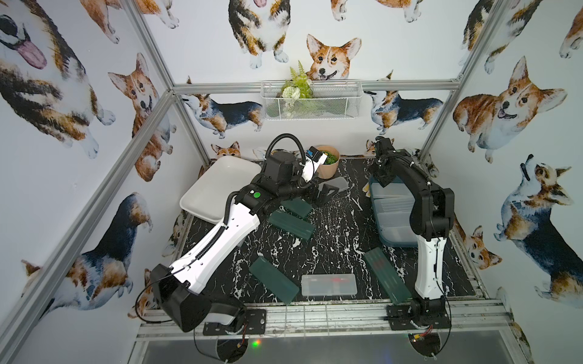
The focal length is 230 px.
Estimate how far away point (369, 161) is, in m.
1.236
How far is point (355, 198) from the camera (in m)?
1.081
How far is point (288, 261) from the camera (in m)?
0.889
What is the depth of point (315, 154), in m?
0.588
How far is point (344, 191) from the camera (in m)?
1.109
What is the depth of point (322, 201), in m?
0.616
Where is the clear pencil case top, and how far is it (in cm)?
(340, 183), 113.6 cm
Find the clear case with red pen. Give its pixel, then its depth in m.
(339, 284), 0.824 m
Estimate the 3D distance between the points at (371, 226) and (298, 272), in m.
0.369
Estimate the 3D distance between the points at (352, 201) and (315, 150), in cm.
54.6
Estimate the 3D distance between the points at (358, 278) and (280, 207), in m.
0.445
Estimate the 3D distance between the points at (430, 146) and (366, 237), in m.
0.622
